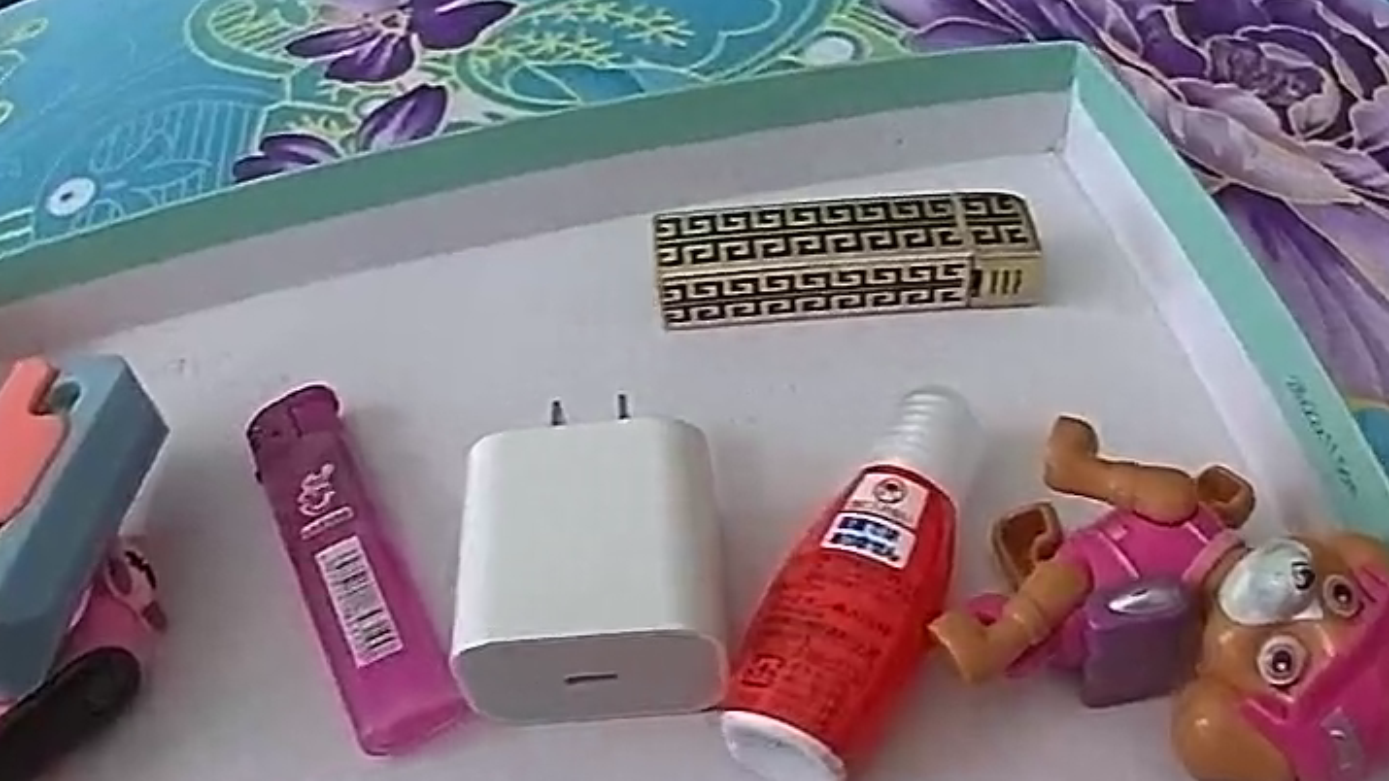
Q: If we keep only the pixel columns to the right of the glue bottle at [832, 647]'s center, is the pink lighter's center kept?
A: no
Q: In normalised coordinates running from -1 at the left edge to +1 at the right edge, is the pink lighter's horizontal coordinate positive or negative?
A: negative
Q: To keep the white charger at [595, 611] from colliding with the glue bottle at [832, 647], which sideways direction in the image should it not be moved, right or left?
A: right
